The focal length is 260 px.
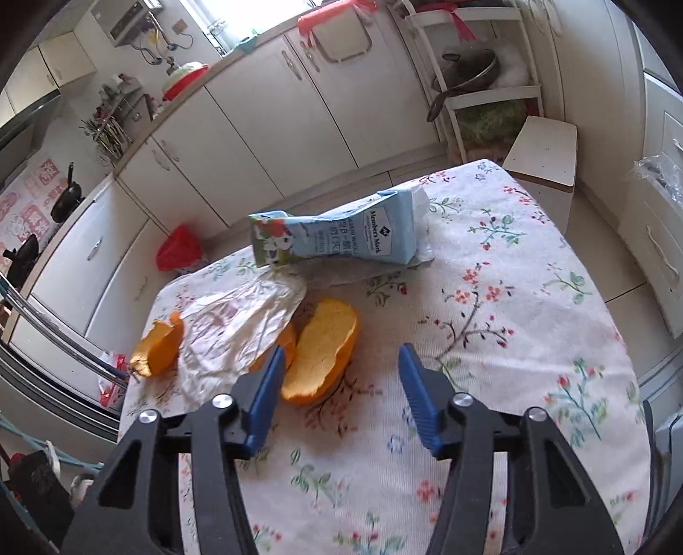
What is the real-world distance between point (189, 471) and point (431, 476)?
195 mm

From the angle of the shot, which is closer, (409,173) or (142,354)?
(142,354)

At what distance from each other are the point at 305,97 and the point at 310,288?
3.099ft

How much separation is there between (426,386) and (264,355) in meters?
0.107

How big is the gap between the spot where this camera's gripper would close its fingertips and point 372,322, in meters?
0.050

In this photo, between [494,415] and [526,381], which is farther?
[526,381]

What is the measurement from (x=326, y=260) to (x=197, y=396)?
0.469ft

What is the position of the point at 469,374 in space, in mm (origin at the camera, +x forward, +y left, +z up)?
(125, -69, -48)

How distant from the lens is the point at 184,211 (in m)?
1.173

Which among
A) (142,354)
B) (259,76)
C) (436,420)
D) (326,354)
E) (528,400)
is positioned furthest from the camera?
(259,76)

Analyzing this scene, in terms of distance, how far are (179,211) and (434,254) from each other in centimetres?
140.8

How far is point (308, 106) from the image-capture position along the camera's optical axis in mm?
835

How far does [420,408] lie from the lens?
8.4 centimetres

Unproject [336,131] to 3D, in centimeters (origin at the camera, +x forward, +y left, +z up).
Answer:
(92.6, 1.9, 62.4)

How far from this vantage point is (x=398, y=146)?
38.48 inches

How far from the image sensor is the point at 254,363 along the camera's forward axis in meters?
0.156

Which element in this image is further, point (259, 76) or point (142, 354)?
point (259, 76)

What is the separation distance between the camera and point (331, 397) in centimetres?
15.4

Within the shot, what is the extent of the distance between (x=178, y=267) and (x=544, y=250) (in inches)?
56.09

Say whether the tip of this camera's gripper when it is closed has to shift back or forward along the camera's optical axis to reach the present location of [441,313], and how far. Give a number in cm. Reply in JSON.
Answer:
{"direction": "forward", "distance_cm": 2.5}

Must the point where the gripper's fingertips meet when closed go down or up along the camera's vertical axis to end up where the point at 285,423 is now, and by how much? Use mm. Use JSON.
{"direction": "down", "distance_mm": 54}

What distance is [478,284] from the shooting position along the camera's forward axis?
0.152 meters

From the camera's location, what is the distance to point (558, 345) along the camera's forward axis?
10.5 cm

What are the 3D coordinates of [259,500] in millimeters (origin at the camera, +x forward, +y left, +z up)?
(124, 54, -142)

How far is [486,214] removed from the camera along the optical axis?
0.583 feet

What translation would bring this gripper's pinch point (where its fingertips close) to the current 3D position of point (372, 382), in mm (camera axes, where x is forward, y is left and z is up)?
(19, -18, -21)

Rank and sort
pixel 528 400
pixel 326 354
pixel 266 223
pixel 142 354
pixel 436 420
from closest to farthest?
pixel 436 420 < pixel 528 400 < pixel 326 354 < pixel 266 223 < pixel 142 354
